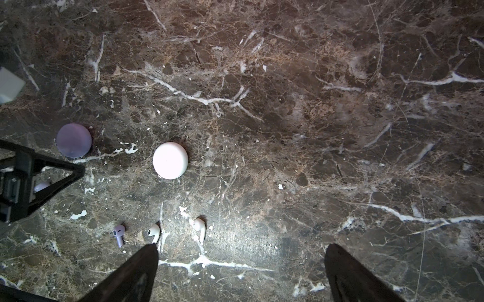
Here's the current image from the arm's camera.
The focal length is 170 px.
Q1. If the gripper moves 20 cm in the direction it points, is it still short of the white earbud at (153, 232), or not? Answer yes or no.
A1. No

